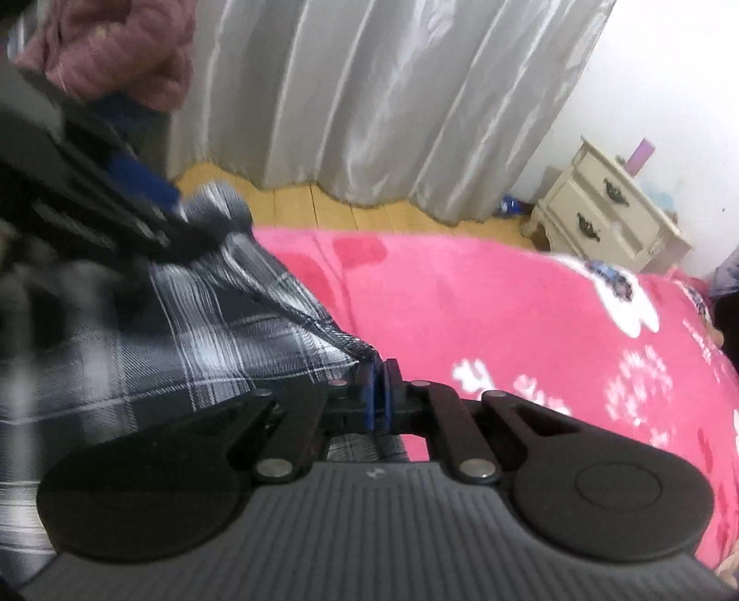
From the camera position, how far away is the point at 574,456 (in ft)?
0.179

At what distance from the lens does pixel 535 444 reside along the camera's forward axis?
6.1 cm

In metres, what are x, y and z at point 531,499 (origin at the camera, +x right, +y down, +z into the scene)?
(0.026, 0.033, 0.046)

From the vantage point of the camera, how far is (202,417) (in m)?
0.071

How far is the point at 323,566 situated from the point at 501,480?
0.115 ft

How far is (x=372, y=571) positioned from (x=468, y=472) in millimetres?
26

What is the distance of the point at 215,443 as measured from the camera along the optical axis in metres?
0.061

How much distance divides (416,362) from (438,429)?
12.7 cm

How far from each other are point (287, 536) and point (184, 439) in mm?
34

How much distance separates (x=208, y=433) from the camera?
0.069m

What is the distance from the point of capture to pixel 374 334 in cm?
20.4

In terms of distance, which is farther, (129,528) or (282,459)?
(282,459)

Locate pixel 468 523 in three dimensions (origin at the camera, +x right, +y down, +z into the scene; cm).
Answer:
(1.4, 3.4, 4.4)

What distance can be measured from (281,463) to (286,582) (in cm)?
2.6

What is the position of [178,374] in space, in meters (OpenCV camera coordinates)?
(-0.091, 0.034, 0.138)

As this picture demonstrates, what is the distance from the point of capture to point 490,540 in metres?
0.041

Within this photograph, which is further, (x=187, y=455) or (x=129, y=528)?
(x=187, y=455)

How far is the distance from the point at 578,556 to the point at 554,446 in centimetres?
2.7

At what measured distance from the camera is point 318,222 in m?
1.112

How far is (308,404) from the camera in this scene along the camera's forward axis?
0.271ft
